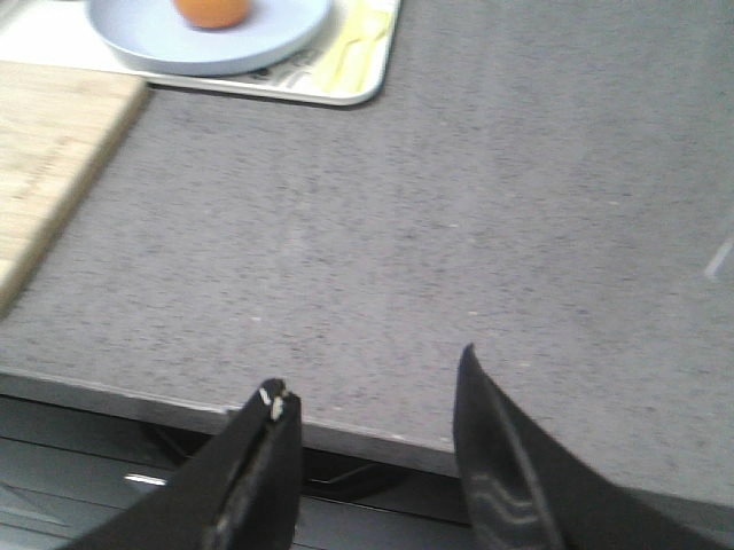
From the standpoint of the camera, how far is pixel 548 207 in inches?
16.12

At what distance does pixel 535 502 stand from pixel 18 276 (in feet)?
1.261

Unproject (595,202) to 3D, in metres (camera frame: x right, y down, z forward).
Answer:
(0.170, -0.043, 0.414)

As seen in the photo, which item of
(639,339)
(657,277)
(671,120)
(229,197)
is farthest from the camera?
(671,120)

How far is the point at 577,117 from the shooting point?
0.475 meters

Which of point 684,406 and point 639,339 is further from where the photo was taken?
point 639,339

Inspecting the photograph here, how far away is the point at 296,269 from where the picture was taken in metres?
0.371

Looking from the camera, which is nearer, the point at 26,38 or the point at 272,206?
the point at 272,206

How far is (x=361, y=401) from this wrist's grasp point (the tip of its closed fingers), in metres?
0.205

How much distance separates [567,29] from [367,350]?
412 millimetres

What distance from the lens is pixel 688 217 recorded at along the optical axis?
40.5 cm

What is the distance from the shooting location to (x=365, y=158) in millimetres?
439

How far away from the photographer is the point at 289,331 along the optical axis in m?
0.343

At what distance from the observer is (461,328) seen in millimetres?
346

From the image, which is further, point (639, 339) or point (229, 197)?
point (229, 197)

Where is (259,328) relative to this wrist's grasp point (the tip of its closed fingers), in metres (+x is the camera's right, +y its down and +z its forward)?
(-0.066, 0.009, 0.228)

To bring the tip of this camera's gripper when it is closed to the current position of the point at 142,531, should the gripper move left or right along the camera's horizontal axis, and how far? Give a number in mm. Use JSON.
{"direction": "left", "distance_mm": 28}

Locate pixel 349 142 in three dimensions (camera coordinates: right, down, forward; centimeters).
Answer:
(-1.1, -9.5, 45.1)

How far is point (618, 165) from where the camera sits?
0.438m

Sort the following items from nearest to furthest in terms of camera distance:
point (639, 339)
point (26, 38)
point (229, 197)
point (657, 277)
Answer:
point (639, 339) → point (657, 277) → point (229, 197) → point (26, 38)

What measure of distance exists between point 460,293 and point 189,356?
170 mm

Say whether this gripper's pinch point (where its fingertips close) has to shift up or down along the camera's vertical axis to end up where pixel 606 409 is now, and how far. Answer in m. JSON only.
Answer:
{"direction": "down", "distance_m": 0.050}

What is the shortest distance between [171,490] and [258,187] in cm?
35.8

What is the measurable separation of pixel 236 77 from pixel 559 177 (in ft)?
0.927

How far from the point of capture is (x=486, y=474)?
0.300 feet

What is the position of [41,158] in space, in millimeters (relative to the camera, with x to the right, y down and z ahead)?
(-241, -77, 428)

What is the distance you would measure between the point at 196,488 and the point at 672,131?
496 millimetres
